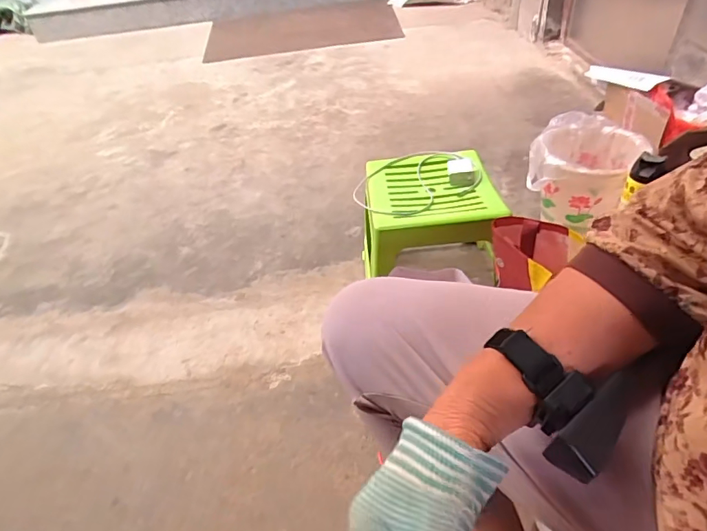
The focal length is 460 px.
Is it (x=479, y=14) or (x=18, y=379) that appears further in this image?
(x=479, y=14)

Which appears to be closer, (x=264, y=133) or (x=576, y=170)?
(x=576, y=170)

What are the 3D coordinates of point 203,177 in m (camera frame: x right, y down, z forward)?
(-0.499, -0.294, 1.533)

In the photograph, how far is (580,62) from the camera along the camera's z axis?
5.652ft

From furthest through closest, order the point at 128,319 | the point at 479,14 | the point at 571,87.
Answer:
the point at 479,14 → the point at 571,87 → the point at 128,319

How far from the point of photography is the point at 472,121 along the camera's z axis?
153.8 centimetres

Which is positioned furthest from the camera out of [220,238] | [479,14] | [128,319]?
[479,14]

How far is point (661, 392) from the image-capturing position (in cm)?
33.1

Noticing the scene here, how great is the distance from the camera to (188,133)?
1790mm

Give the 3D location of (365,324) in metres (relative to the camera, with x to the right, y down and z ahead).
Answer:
(0.012, 0.059, 0.459)

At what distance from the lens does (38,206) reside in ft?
5.008

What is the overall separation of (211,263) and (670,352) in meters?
1.092

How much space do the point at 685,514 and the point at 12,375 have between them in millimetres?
1203

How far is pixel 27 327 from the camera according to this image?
1.114 m

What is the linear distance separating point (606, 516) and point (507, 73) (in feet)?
5.648

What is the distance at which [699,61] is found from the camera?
1.150 meters

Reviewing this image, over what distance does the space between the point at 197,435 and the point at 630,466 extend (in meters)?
0.741

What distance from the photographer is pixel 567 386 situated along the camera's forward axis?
0.294 metres

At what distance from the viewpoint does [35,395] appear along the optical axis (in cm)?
94.3

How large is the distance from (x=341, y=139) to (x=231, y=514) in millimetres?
1203

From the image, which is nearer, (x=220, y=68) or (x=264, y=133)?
(x=264, y=133)

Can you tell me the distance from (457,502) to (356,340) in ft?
0.711

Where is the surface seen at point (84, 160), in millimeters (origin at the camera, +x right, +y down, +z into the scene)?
(-991, -386, 1698)
